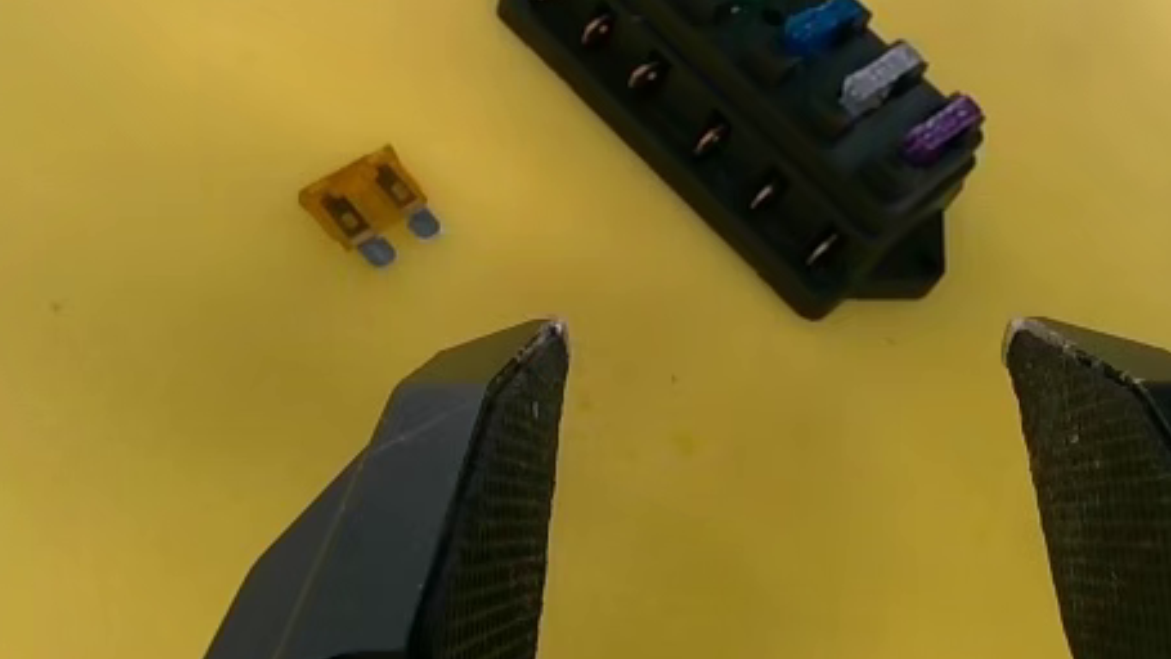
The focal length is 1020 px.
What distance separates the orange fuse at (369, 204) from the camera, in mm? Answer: about 180 mm
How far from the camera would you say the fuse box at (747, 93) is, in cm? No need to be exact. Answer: about 19 cm
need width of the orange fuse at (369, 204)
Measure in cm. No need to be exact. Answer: about 2 cm
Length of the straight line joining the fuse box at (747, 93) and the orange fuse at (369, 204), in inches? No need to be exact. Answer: about 3 in
